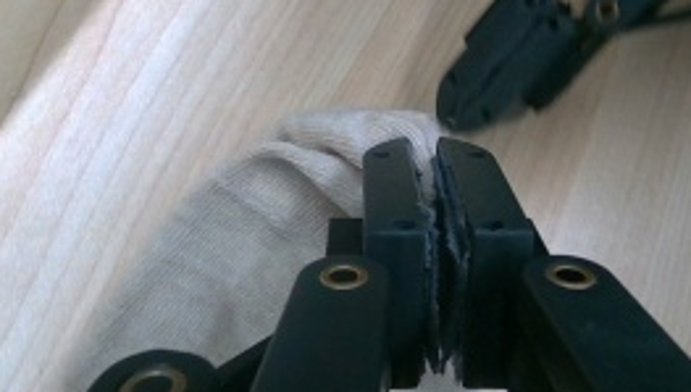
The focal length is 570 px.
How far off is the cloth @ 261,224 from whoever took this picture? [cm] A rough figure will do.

Roughly 15 centimetres

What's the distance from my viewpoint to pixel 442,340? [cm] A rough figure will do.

Roughly 9 centimetres

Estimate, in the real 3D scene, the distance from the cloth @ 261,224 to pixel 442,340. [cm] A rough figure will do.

Roughly 7 centimetres

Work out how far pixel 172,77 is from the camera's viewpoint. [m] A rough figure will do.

Roughly 0.17 metres

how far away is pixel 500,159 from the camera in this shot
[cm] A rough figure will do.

Roughly 17 centimetres

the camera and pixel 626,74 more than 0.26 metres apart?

No

